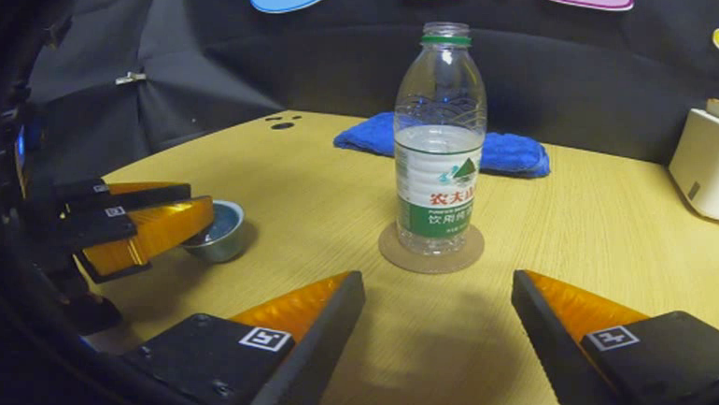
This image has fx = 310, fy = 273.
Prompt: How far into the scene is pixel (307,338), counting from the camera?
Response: 0.093m

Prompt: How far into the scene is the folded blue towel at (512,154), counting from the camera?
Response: 0.369m

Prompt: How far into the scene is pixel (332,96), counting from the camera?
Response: 0.658m

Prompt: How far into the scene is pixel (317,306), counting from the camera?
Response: 0.119m

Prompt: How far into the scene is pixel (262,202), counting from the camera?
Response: 0.368m

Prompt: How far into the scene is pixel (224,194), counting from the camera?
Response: 0.399m

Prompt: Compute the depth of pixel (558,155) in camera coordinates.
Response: 0.427m

